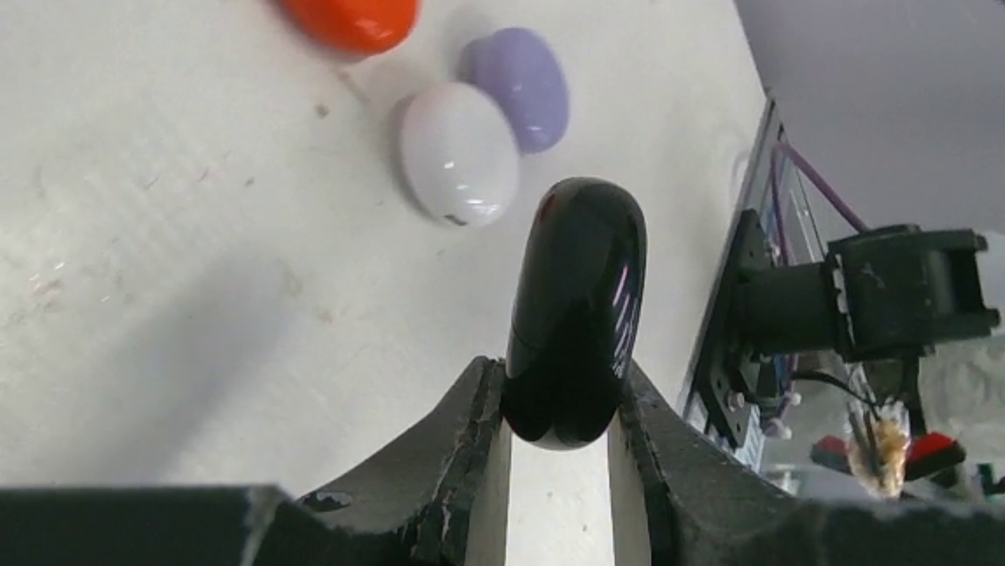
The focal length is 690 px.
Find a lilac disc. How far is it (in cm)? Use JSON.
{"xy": [512, 62], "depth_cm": 25.9}
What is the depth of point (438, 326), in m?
0.229
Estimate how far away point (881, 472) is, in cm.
88.9
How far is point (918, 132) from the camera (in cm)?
68.5
